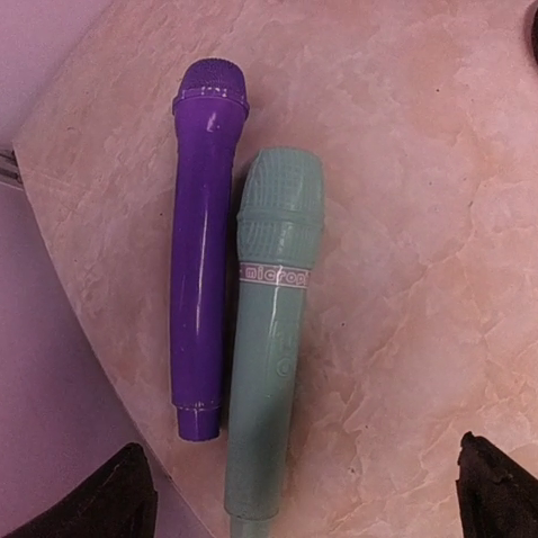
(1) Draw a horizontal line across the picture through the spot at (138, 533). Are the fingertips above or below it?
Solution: The fingertips appear above the spot at (138, 533) in the picture.
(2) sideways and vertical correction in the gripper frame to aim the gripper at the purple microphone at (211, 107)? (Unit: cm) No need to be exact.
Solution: Shift 5 cm left and 8 cm up.
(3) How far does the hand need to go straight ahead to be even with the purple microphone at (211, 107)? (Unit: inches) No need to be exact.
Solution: Close to 7 in.
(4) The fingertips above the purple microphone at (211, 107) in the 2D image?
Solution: No.
